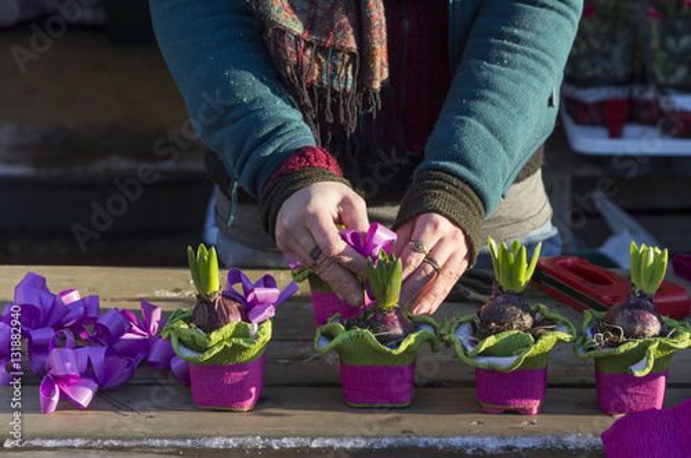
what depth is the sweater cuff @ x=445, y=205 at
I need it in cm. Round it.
It's roughly 125 centimetres from the lens.
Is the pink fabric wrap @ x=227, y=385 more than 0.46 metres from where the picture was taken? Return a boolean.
True
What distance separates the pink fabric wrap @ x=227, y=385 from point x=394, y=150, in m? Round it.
Close to 0.45 metres.
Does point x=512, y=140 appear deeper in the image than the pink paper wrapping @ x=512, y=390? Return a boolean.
True
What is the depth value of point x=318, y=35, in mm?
Estimated at 1388 millimetres.
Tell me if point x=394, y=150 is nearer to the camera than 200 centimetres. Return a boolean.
True
